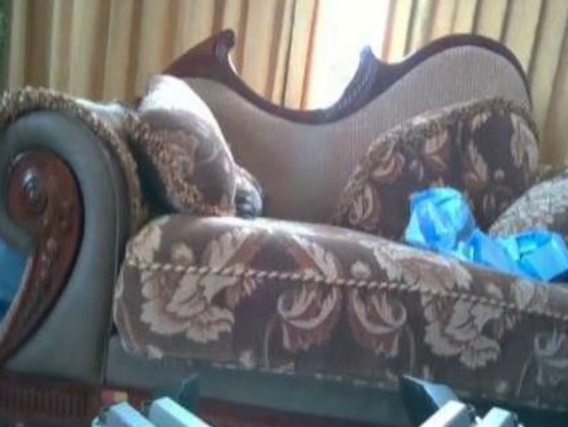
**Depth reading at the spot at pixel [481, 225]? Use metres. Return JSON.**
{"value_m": 1.61}

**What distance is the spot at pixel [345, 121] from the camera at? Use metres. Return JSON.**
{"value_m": 1.89}

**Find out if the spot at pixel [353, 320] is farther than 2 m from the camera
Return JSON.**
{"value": false}

